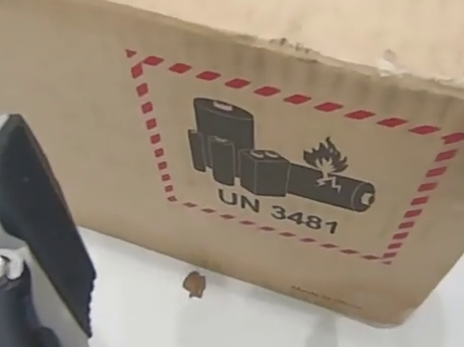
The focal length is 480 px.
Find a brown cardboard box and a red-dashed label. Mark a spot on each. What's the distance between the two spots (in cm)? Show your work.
Brown cardboard box: pixel (278, 18), depth ≈ 12.3 cm
Red-dashed label: pixel (269, 159), depth ≈ 16.3 cm
Offset across the image ≈ 3.9 cm
Depth offset = 16.3 - 12.3 = 4.0 cm
Straight-line distance = √(offset across the image² + depth offset²) = √(3.9² + 4.0²) = 5.6 cm
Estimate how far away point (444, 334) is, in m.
0.231
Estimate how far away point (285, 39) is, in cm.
12.3
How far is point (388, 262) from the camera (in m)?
0.191
